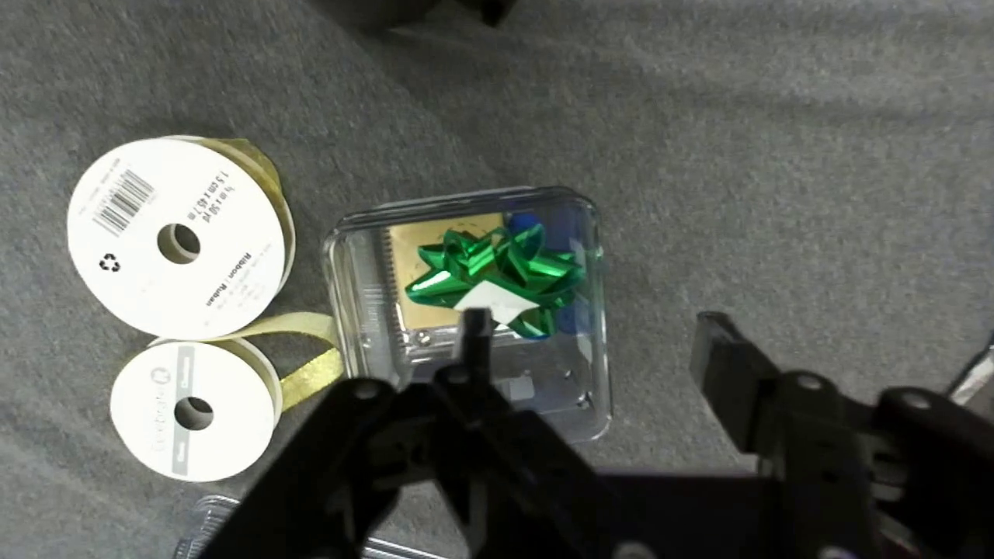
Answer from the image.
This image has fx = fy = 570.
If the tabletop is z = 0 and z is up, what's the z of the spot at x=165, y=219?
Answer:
Its height is 2.2 centimetres.
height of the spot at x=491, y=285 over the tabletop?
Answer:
Its height is 9.8 centimetres.
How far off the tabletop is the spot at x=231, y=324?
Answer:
Its height is 2.2 centimetres.
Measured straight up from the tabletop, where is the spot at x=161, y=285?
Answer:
It's 2.0 centimetres up.
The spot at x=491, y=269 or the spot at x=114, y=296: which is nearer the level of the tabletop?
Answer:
The spot at x=114, y=296 is lower.
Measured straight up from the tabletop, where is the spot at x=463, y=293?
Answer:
It's 9.1 centimetres up.
